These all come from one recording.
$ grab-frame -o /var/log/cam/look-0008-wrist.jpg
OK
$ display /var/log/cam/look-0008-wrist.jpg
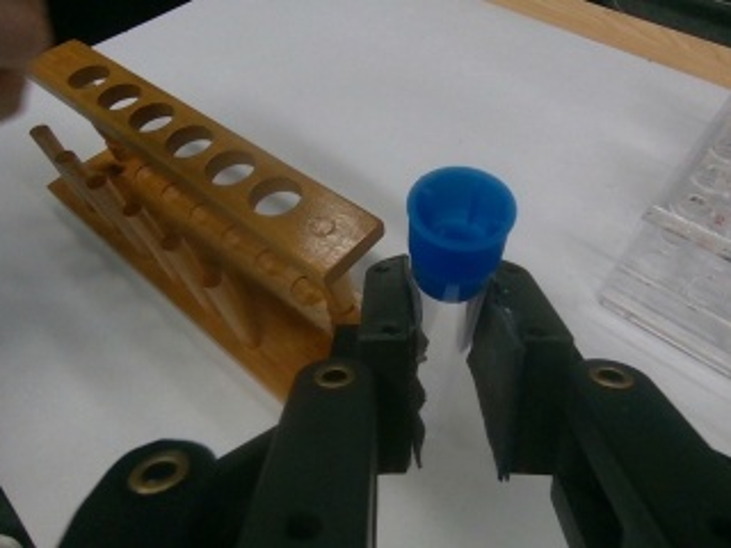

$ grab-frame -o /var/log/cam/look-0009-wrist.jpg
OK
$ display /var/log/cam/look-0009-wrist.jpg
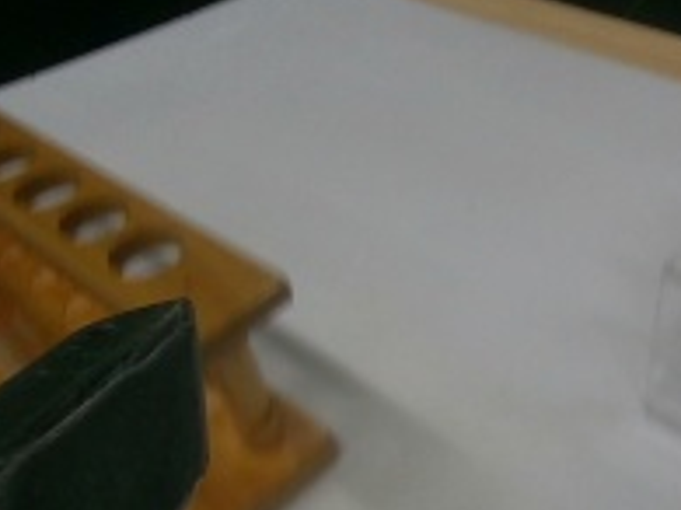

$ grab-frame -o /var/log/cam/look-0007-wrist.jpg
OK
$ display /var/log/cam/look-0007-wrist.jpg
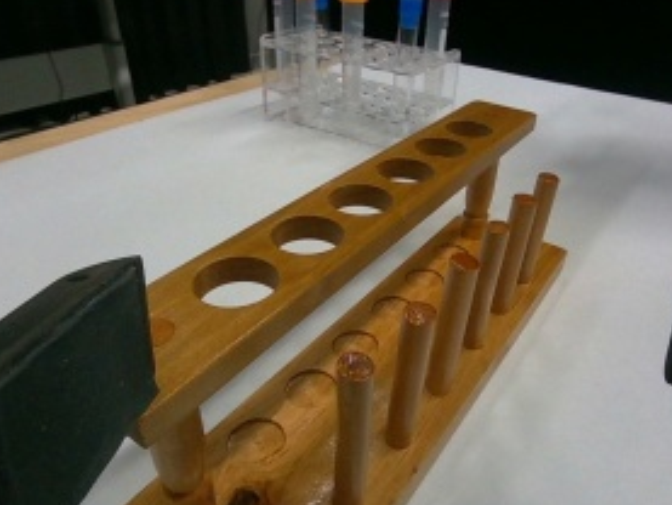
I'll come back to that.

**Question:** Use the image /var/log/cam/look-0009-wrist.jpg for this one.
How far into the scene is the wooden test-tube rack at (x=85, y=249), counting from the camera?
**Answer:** about 0.252 metres

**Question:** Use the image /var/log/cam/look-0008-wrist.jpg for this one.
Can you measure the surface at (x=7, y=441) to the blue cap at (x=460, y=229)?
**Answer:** about 0.274 metres

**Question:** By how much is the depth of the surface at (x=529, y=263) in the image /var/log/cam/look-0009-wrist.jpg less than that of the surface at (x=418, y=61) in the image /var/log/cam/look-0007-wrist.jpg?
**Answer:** 0.069 metres

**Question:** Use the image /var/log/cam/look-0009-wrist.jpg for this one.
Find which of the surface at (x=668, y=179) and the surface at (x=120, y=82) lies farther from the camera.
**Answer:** the surface at (x=120, y=82)

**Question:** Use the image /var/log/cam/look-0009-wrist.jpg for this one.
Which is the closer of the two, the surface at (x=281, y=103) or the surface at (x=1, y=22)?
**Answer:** the surface at (x=281, y=103)

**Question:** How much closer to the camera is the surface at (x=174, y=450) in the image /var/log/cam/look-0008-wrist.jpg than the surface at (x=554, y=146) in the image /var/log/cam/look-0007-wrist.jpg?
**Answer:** 0.394 metres

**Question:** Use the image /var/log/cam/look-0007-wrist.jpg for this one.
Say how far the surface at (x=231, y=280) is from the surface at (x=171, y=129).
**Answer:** about 0.360 metres

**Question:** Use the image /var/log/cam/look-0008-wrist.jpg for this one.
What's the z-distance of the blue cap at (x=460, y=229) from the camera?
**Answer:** about 0.072 metres

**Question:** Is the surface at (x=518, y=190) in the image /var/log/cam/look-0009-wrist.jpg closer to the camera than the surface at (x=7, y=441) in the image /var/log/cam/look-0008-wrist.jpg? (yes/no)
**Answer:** no

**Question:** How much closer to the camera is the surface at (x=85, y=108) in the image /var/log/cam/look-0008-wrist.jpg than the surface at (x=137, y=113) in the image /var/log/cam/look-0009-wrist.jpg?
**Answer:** 0.249 metres

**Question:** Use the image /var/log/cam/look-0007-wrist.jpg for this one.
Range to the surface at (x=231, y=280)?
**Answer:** about 0.153 metres

